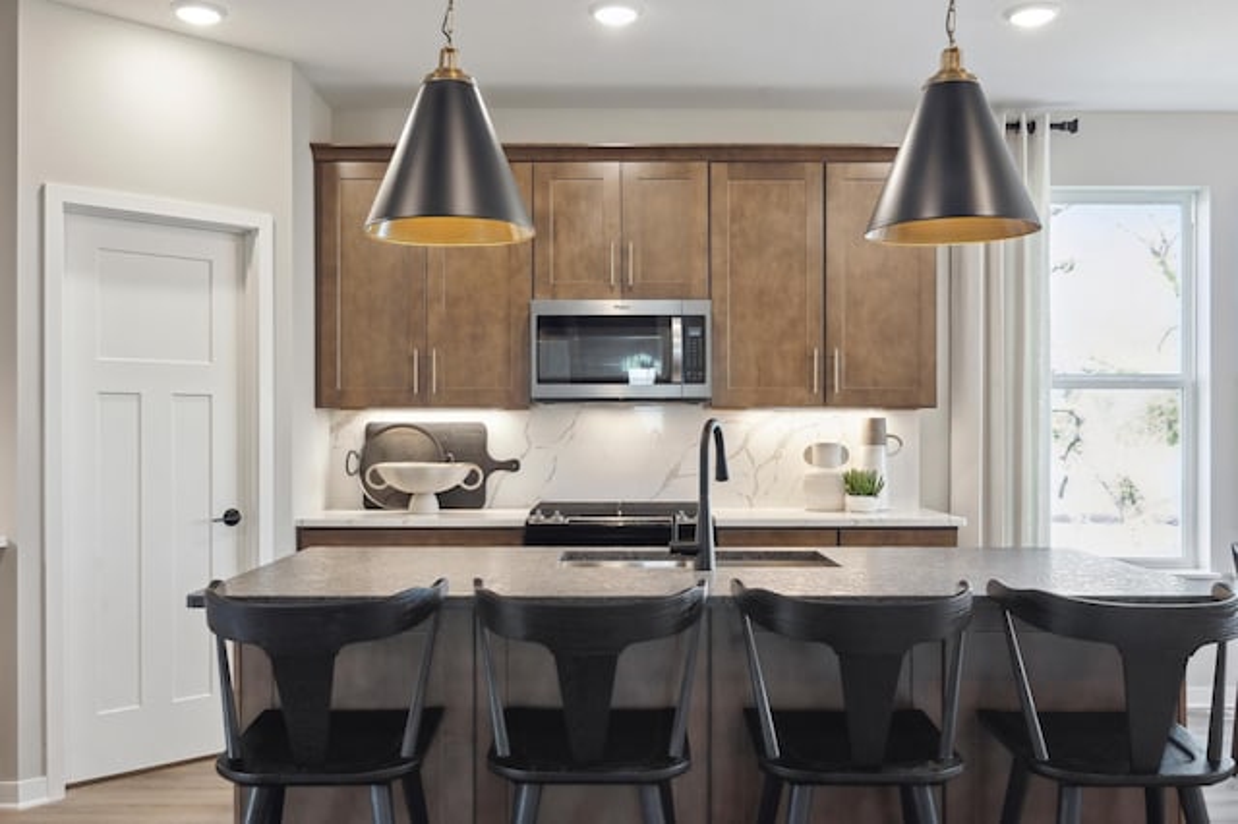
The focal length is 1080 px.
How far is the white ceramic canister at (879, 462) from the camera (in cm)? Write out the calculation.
Edges: (886, 417), (878, 506)
Physical span ≈ 38.5 cm
Span in pixels = sqrt((886 - 878)^2 + (506 - 417)^2) = 89 px
Depth = focal length * physical span / span in pixels = 1080 * 38.5 / 89 = 467.2 cm
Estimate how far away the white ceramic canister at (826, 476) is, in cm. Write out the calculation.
Edges: (826, 441), (826, 512)
Physical span ≈ 30.4 cm
Span in pixels = 512 - 441 = 71 px
Depth = focal length * physical span / span in pixels = 1080 * 30.4 / 71 = 462.4 cm
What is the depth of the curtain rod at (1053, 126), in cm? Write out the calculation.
Edges: (1004, 127), (1079, 125)
Physical span ≈ 32.7 cm
Span in pixels = sqrt((1079 - 1004)^2 + (127 - 125)^2) = 75 px
Depth = focal length * physical span / span in pixels = 1080 * 32.7 / 75 = 470.9 cm
